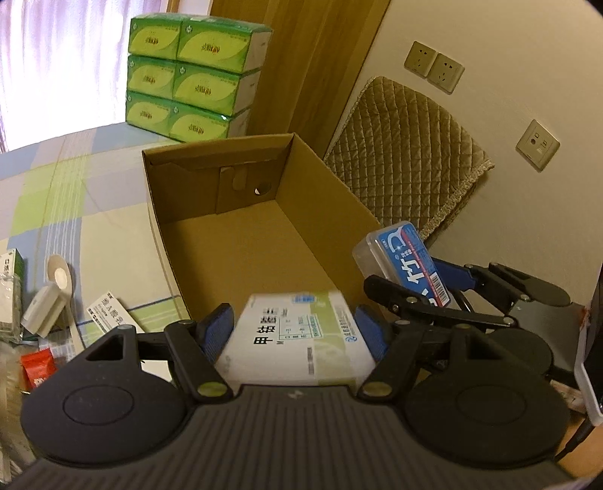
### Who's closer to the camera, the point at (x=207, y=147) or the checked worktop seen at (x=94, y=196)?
The point at (x=207, y=147)

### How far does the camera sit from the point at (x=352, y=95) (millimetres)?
Approx. 817 millimetres

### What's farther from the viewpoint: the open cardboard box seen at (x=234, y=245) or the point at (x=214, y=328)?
The open cardboard box seen at (x=234, y=245)

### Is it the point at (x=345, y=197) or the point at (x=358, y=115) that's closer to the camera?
The point at (x=345, y=197)

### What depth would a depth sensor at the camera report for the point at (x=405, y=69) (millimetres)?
Approx. 641 millimetres

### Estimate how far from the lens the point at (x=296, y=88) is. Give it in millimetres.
Approx. 708 millimetres

